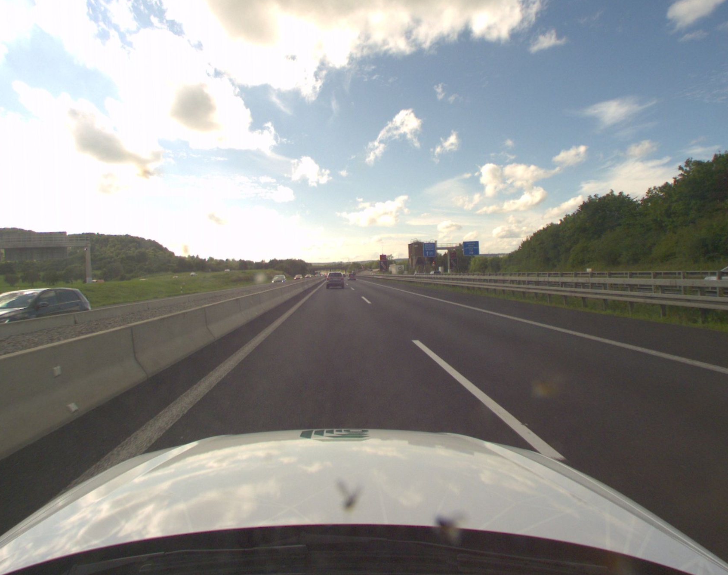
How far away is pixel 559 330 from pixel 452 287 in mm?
24774

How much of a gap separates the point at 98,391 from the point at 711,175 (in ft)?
191

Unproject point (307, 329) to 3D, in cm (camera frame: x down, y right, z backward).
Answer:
(114, -160, -1150)

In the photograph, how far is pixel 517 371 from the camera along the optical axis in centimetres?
654

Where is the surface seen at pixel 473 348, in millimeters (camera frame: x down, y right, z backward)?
(1163, 2077, -8340)

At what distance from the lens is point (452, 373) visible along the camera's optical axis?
250 inches

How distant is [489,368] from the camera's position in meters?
6.78

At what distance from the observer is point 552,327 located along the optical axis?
11.5 m

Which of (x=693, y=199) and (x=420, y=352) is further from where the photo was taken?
(x=693, y=199)

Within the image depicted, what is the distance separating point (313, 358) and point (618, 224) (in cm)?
6801

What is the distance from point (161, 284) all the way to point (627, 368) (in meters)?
62.4

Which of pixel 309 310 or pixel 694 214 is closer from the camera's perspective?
pixel 309 310

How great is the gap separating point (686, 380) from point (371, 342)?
522 cm

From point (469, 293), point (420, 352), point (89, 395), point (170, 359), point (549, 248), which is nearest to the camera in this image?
point (89, 395)

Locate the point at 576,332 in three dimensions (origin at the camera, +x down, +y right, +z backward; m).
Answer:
(1.04, 4.96, -10.41)

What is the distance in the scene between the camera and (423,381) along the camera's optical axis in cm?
600

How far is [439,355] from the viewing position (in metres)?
7.86

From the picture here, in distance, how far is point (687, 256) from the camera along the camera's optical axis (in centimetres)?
4395

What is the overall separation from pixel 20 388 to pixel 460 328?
9520mm

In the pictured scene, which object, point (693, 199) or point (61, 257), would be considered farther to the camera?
point (61, 257)

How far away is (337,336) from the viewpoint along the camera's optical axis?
1012 centimetres

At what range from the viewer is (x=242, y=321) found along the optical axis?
12.4 m

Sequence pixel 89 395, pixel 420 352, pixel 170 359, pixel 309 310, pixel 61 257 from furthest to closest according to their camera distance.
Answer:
pixel 61 257 > pixel 309 310 > pixel 420 352 > pixel 170 359 > pixel 89 395
